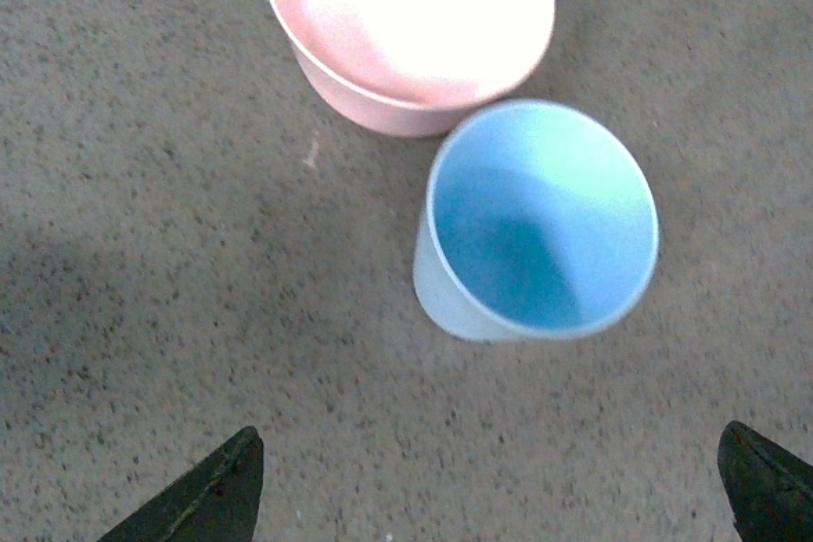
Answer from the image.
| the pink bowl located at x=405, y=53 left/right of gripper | left |
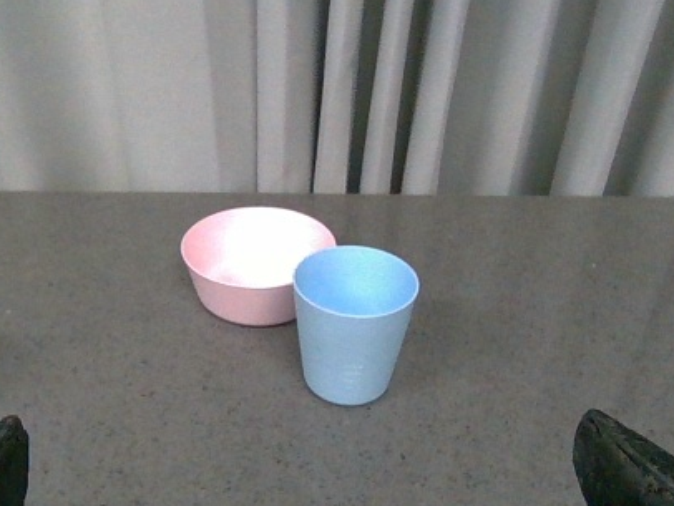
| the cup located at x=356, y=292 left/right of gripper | right |
